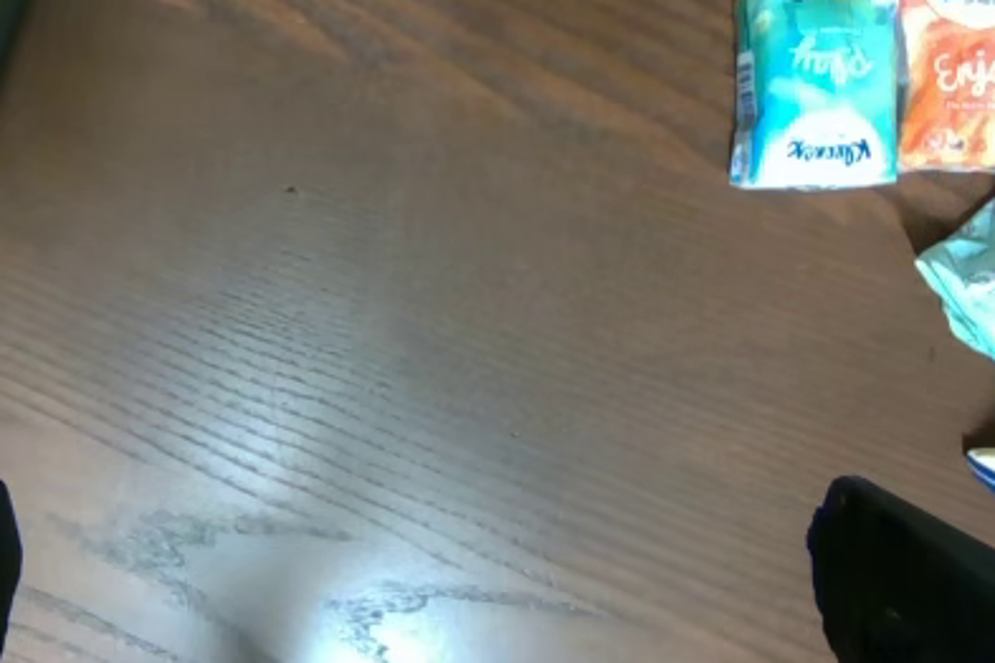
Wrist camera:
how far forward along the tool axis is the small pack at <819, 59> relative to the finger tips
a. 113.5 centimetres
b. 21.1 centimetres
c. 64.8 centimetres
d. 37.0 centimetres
b
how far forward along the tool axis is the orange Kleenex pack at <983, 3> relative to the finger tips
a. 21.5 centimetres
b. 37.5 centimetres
a
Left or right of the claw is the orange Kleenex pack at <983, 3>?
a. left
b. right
b
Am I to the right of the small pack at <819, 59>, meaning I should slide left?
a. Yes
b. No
b
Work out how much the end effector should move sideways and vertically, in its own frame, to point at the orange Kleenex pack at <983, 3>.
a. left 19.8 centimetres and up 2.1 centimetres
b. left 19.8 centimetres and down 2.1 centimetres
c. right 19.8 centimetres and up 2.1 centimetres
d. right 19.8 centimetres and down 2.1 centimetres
c
